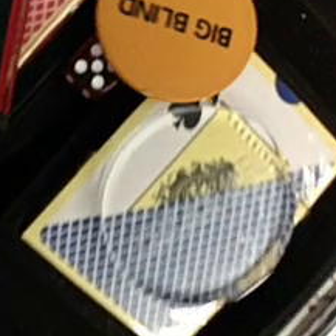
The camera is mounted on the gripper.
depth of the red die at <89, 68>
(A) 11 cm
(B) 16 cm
B
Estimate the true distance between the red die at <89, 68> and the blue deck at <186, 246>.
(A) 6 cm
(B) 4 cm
A
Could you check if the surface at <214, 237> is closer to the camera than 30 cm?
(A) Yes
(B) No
A
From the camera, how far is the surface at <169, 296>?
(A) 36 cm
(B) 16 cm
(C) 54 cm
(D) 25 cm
B
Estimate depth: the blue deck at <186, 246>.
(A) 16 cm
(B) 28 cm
A
